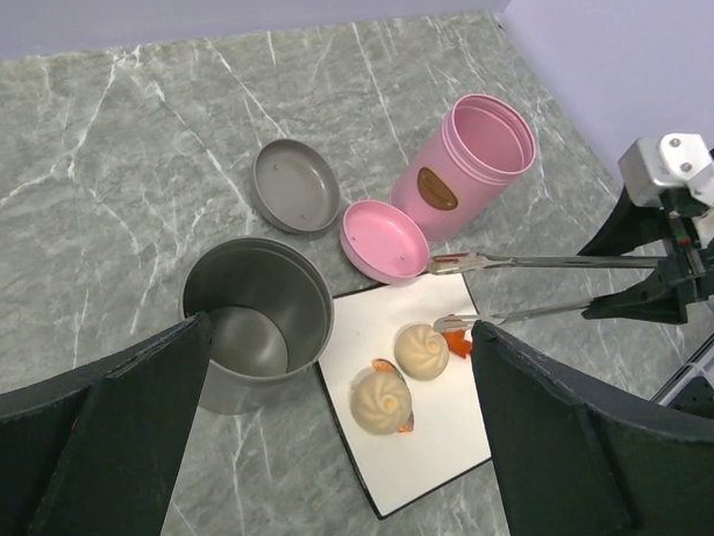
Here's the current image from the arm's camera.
The estimated depth of point (111, 230) from the camera is 45.0 cm.
The distance between the lens and point (280, 207) is 52.4 cm.
The distance from the camera to point (550, 36) minus the distance to the grey pot @ (261, 320) comes out to 39.7 cm.
Between point (577, 294) and point (338, 459), the lens is nearest to point (338, 459).
distance from the grey pot @ (261, 320) to point (280, 207) is roughly 13.9 cm
The vector from point (21, 231) to point (550, 36) has a length of 89.9 cm.
